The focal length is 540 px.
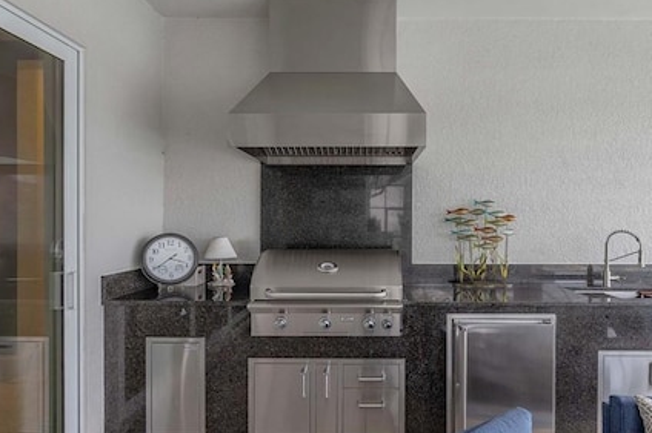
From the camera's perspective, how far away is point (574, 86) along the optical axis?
3.59 metres

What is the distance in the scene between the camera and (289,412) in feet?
9.69

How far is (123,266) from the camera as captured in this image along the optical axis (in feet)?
10.2

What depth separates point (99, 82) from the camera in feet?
9.18

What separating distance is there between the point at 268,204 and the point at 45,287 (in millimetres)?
1534

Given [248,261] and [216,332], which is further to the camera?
[248,261]

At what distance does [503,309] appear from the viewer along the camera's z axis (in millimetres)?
2872

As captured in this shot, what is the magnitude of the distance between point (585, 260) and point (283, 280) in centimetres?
202

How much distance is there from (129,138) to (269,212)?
1.00 m

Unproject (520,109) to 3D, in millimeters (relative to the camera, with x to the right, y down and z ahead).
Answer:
(1303, -719, 3606)

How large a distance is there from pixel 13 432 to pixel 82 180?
3.75 ft

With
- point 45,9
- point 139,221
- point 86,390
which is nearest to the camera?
point 45,9

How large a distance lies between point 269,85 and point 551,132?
192 cm

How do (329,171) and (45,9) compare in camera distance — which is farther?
(329,171)

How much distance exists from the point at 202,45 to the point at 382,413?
8.54 ft

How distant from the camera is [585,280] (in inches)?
141

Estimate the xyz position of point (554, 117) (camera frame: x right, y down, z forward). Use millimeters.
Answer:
(1525, -666, 3599)

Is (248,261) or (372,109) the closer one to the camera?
(372,109)

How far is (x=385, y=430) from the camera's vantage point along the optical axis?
295cm

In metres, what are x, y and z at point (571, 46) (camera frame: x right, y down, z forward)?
(1.64, -1.14, 3.58)

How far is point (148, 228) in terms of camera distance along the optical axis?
3.45 meters

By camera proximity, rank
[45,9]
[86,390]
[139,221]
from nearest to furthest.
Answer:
1. [45,9]
2. [86,390]
3. [139,221]

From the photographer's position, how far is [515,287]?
3.38 metres
